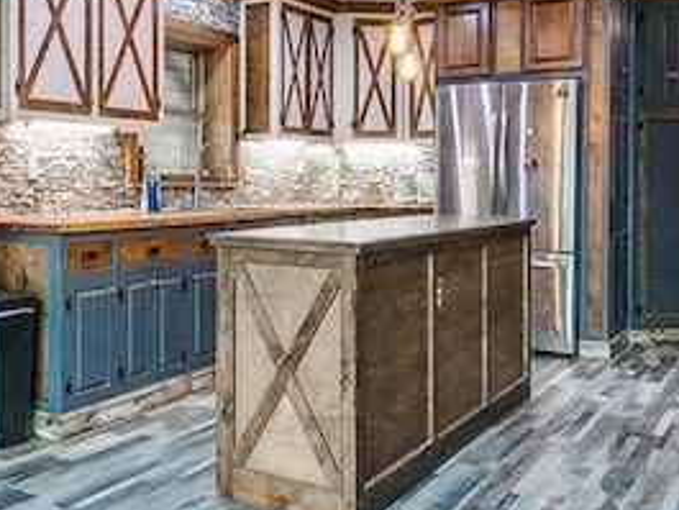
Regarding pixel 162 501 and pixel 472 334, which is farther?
pixel 472 334

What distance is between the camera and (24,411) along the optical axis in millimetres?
4158

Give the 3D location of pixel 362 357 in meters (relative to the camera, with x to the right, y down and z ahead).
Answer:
(0.07, 0.36, 3.27)

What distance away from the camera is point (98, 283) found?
14.5 ft

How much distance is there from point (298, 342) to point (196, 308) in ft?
6.48

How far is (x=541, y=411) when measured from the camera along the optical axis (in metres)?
5.14

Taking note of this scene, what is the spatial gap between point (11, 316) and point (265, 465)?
4.80ft

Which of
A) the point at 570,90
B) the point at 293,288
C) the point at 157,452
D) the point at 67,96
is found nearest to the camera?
the point at 293,288

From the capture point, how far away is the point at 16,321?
406 centimetres

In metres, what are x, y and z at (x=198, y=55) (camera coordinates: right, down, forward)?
(-1.12, -1.59, 6.80)

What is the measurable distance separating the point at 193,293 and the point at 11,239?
1.19 m

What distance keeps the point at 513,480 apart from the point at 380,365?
0.93 m

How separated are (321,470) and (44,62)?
2.75 meters

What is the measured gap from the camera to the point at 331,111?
305 inches

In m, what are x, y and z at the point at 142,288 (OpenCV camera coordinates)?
(-1.08, 0.18, 4.71)

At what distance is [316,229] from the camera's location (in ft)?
12.1

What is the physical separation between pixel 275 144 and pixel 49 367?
143 inches

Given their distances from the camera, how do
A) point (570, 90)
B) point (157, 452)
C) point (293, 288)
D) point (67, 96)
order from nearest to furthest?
point (293, 288) < point (157, 452) < point (67, 96) < point (570, 90)

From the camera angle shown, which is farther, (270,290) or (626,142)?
(626,142)

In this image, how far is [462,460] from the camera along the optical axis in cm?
419

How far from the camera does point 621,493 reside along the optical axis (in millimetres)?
3901

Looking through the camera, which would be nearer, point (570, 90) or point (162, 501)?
point (162, 501)

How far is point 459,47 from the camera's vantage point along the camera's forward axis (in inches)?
280
